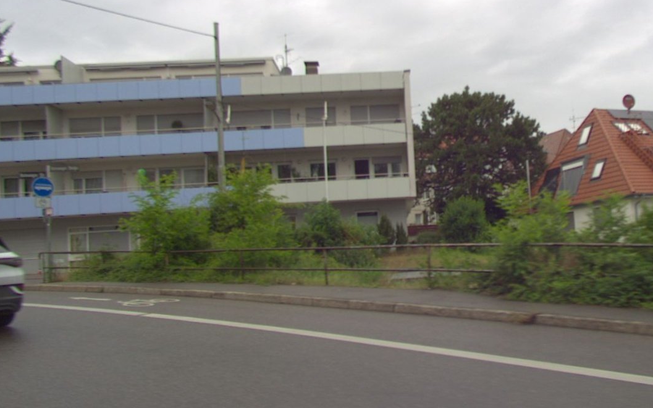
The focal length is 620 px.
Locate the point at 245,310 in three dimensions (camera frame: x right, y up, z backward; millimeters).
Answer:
(-1422, -1887, -11541)

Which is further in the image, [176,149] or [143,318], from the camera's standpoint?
[176,149]

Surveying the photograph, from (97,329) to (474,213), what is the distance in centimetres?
2666

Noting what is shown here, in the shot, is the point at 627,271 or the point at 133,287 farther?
the point at 133,287

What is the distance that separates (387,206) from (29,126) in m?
19.2

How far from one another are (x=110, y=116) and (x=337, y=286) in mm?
24888

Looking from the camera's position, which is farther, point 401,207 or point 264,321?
point 401,207

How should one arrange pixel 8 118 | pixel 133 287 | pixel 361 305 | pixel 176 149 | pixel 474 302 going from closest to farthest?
pixel 474 302 → pixel 361 305 → pixel 133 287 → pixel 176 149 → pixel 8 118

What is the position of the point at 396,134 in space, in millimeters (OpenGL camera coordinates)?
(3686, 3483, -31784)

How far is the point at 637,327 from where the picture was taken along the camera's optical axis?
7.01 metres

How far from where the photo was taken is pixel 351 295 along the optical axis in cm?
1161

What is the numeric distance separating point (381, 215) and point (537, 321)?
74.8 feet

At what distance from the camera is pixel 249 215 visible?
17.8 m

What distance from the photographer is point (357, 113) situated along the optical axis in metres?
33.7

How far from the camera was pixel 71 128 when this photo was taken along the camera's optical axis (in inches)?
1383

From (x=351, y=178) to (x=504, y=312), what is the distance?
23420mm

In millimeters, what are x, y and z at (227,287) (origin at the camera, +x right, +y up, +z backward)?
(-2264, -1909, -14953)

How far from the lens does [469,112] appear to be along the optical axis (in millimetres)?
46499

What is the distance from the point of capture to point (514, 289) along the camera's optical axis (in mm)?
10177

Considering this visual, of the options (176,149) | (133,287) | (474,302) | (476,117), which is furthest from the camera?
(476,117)

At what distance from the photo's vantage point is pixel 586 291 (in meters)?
8.82

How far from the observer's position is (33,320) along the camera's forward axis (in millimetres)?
9462

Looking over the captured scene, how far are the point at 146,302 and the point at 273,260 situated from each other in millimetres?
3956
